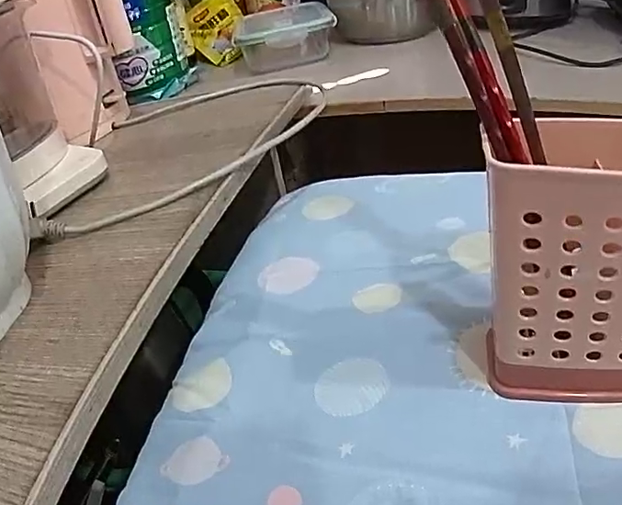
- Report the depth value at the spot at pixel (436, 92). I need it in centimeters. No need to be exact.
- 63 centimeters
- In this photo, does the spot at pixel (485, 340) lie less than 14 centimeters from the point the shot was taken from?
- Nope
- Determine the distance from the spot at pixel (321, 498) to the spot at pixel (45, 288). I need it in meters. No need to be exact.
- 0.26 meters
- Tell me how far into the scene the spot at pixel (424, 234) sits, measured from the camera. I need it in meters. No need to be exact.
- 0.45 meters
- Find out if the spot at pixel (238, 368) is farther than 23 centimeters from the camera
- Yep
